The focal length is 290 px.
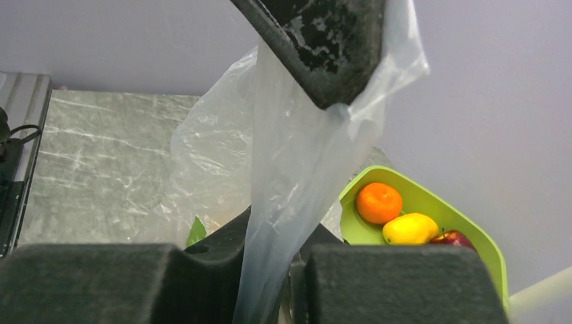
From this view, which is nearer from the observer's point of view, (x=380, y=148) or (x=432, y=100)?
(x=432, y=100)

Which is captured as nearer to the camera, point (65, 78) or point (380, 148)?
point (65, 78)

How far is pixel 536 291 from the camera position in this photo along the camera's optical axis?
1.301ft

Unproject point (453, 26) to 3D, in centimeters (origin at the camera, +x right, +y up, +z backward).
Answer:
(32.9, 27.1, -58.7)

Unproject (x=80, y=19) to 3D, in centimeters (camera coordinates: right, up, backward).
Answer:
(-38.4, 25.6, -52.7)

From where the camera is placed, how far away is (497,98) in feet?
1.719

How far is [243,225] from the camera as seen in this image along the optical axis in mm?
95

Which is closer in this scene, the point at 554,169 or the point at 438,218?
the point at 554,169

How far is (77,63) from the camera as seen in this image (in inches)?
22.71

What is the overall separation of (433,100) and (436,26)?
15.5cm

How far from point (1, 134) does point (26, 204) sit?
0.358 feet

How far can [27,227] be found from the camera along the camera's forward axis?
368 mm

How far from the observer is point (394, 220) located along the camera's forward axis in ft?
1.721

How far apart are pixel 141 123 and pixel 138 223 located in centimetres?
23.1

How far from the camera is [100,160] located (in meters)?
0.475

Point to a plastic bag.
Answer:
[297,175]

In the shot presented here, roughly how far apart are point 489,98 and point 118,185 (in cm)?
65.8

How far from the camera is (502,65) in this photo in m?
0.514
